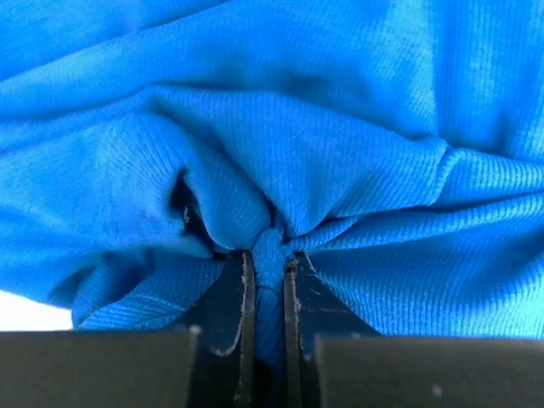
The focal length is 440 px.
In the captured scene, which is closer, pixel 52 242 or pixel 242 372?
pixel 242 372

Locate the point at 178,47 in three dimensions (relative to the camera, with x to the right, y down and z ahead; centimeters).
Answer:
(-2.7, -4.5, 12.5)

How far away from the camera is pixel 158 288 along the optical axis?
4.80 inches

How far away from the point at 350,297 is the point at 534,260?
0.170 feet

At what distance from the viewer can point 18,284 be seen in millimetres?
145

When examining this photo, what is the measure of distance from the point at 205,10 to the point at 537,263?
0.382 feet

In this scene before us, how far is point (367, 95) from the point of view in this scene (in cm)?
12.3

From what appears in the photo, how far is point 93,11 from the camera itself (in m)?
0.13

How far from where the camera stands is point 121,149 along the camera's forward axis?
4.75 inches

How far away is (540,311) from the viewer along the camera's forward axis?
0.390ft

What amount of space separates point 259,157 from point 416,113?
4.7 cm

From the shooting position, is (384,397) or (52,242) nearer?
(384,397)

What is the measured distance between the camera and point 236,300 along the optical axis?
0.10 m

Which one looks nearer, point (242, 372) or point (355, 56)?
point (242, 372)

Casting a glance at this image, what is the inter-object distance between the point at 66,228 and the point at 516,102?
0.14 m

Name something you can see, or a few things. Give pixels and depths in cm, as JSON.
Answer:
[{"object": "blue garment", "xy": [313, 95], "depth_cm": 12.6}]

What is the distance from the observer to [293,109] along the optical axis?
0.12 m

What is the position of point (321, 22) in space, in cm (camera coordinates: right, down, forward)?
(1.4, -5.0, 11.8)
